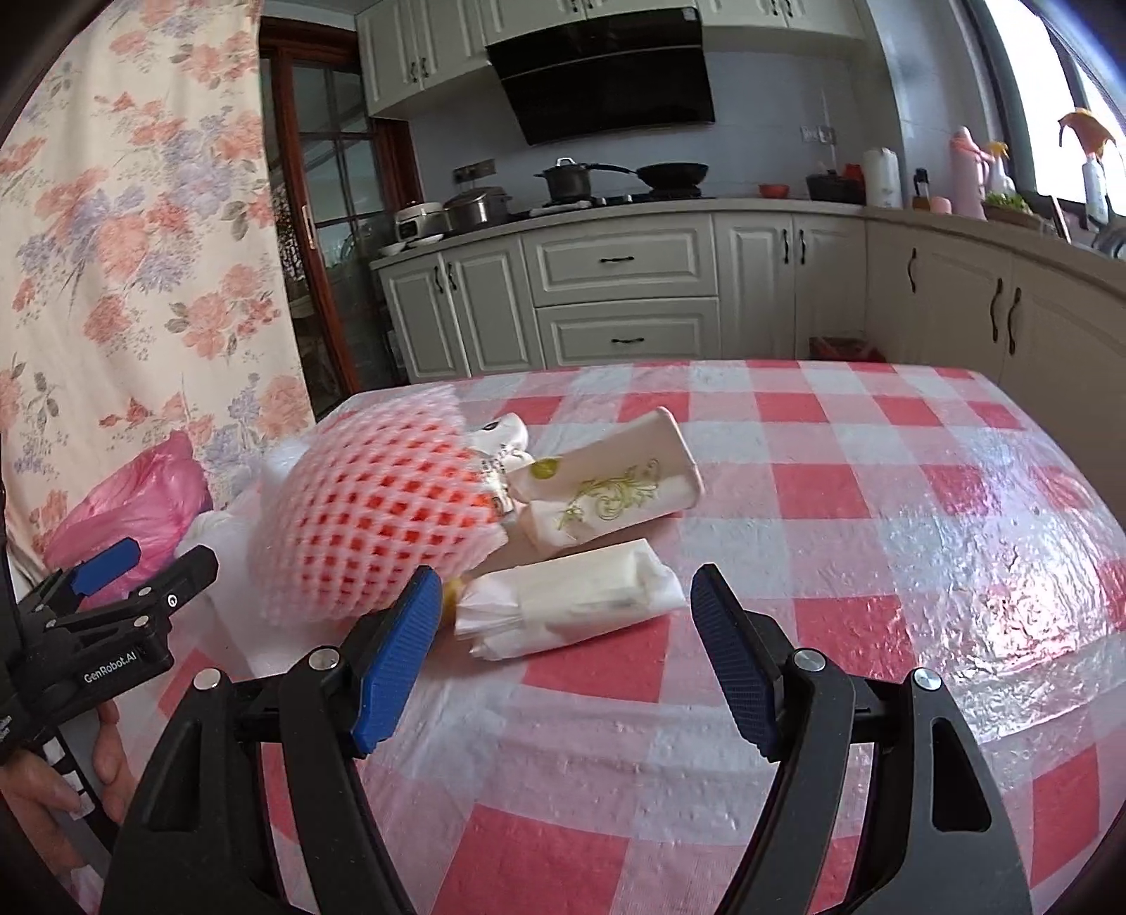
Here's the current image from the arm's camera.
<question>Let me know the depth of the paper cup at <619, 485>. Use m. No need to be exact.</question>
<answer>0.21</answer>
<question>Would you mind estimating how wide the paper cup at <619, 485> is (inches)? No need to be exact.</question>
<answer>2</answer>
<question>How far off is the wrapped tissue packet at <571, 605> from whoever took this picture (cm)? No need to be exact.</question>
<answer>17</answer>
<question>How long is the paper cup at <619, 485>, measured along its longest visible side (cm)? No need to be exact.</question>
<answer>9</answer>
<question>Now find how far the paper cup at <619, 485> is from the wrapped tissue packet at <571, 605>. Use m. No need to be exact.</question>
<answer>0.07</answer>
